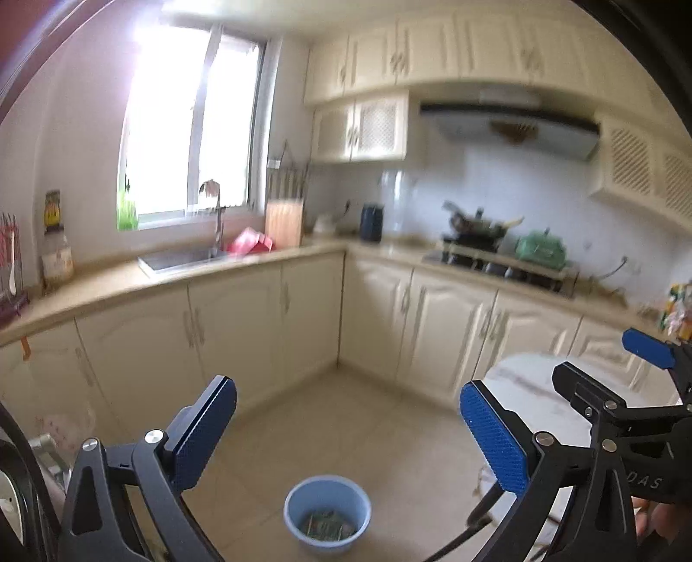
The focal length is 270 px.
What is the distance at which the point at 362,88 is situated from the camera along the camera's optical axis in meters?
1.30

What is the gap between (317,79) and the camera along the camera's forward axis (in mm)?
1493

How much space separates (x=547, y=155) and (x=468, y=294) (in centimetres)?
105.6

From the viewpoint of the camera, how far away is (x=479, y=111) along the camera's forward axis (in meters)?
0.93

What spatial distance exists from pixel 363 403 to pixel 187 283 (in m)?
1.02

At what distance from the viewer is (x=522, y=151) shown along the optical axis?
1191mm

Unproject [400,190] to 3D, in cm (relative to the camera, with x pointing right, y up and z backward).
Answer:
(37.1, 80.0, -177.1)

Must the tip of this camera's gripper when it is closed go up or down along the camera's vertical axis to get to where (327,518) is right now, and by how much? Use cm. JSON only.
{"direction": "down", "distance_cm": 65.6}

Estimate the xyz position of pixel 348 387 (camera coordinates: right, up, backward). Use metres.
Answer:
(0.004, -0.463, -1.482)

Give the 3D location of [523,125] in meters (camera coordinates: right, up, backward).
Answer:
(0.817, 0.839, -0.861)

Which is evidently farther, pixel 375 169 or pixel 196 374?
pixel 375 169

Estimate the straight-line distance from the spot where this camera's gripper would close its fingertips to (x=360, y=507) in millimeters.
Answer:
796

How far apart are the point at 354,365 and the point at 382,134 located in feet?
4.77

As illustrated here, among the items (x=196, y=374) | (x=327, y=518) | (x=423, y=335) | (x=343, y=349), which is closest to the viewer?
(x=327, y=518)

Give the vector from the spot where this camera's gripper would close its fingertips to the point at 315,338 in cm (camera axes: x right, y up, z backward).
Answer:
(-17.2, -14.6, -131.5)

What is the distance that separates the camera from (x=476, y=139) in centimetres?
128.6

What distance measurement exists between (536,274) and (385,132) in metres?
1.19

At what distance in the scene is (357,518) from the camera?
662 millimetres

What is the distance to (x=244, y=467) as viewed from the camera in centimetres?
89.1

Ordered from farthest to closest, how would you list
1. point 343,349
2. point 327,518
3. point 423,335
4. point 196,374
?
point 343,349, point 423,335, point 196,374, point 327,518

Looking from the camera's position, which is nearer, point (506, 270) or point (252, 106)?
point (506, 270)

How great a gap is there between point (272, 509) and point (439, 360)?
1011 mm

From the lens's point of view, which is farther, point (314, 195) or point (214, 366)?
point (314, 195)

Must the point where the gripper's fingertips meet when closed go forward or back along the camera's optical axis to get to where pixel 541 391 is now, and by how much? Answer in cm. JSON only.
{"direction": "forward", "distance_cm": 24.7}

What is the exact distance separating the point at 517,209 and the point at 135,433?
2.19 m

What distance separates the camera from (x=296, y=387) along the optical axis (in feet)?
4.68

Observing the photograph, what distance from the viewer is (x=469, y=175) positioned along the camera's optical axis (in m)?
1.45
